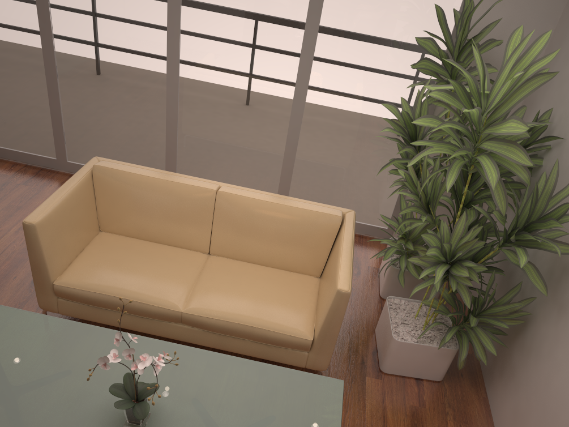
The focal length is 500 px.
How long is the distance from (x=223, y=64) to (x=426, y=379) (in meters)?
2.73

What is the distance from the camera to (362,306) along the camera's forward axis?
370 centimetres

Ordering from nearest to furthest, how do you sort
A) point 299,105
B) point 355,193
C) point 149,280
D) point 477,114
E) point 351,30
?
1. point 477,114
2. point 149,280
3. point 351,30
4. point 299,105
5. point 355,193

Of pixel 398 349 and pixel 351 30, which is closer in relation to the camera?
pixel 398 349

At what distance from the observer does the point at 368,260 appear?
13.8 ft

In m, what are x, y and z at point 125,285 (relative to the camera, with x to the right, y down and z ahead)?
(-0.92, 0.41, 2.87)

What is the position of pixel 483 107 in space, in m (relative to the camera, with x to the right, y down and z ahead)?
(0.89, -0.47, 2.28)

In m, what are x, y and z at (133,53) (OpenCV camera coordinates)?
(-1.17, -1.24, 4.02)

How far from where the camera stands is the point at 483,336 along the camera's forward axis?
2799 millimetres

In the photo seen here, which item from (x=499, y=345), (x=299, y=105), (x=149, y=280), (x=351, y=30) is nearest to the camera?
(x=149, y=280)

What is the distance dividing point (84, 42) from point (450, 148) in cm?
304

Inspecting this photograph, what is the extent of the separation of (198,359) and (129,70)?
8.79 ft

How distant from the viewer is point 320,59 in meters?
3.84

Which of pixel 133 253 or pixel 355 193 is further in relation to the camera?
pixel 355 193

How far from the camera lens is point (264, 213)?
3.12 m

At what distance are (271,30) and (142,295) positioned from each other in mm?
2162

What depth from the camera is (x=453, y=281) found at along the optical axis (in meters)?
2.63

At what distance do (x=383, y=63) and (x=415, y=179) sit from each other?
1.43m

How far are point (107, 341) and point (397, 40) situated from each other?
2.82 metres

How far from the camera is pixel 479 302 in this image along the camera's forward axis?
2789mm

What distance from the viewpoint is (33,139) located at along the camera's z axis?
4541 millimetres

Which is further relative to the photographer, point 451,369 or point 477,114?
point 451,369

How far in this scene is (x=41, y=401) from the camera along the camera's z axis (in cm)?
200
